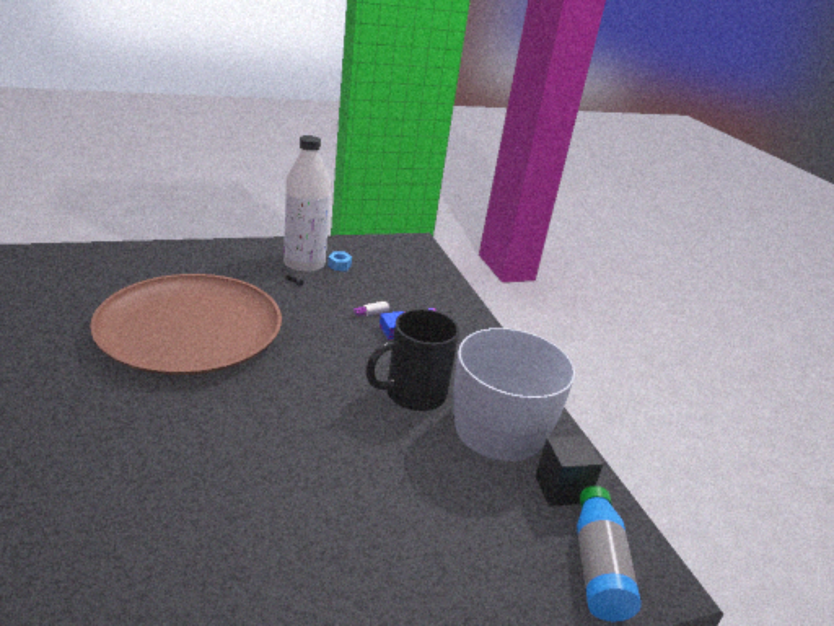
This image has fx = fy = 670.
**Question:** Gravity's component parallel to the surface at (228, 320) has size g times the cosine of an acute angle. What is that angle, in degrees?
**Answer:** 90

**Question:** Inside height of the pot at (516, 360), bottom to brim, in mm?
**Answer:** 94

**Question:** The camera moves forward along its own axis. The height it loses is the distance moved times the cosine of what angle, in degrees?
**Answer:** 59

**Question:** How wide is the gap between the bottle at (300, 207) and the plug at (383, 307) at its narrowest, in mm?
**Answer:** 135

